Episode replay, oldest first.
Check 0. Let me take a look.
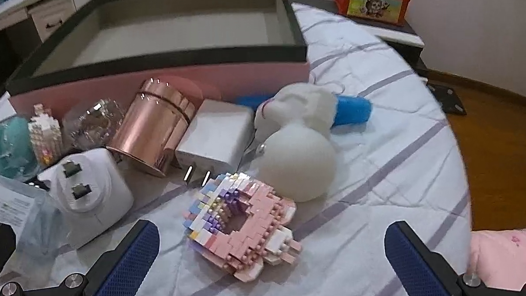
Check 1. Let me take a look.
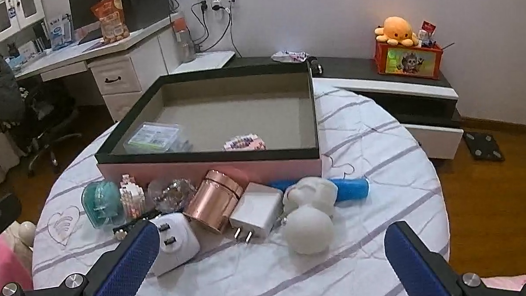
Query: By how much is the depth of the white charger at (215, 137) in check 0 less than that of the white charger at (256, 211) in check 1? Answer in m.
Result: 0.089 m
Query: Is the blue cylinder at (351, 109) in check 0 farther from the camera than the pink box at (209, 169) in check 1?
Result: No
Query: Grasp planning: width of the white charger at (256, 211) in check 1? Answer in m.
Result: 0.044 m
